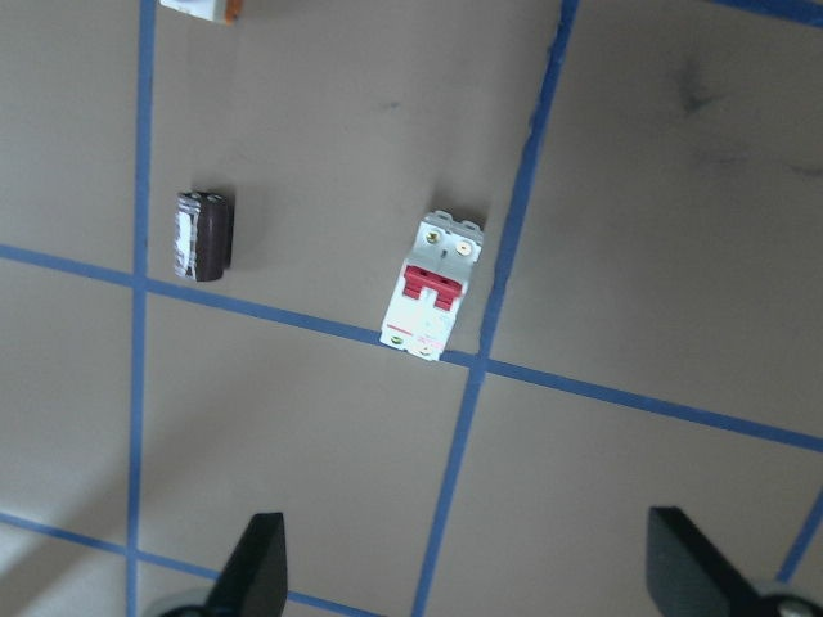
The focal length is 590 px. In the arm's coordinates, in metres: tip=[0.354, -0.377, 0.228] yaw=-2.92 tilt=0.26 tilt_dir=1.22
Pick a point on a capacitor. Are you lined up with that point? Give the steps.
Capacitor: pixel (203, 212)
Spot straight below the gripper: (487, 286)
Error right in the picture ≈ -0.169 m
Error up in the picture ≈ 0.048 m
Picture right, in the arm's axes = (cos(yaw), sin(yaw)) = (cos(-2.92), sin(-2.92)) = (-0.976, -0.220)
Picture up, in the arm's axes = (-sin(yaw), cos(yaw)) = (0.220, -0.976)
Move = error right * picture right + error up * picture up = -0.169 * (-0.976, -0.220) + 0.048 * (0.220, -0.976) = (0.176, -0.010) m
Target = tip + move = (0.354, -0.377) + (0.176, -0.010) = (0.530, -0.387) m
Length of the move = sqrt(0.176^2 + (-0.010)^2) = 0.176 m
Lined up (within 0.02 m)? 0.176 >= 0.02, so no
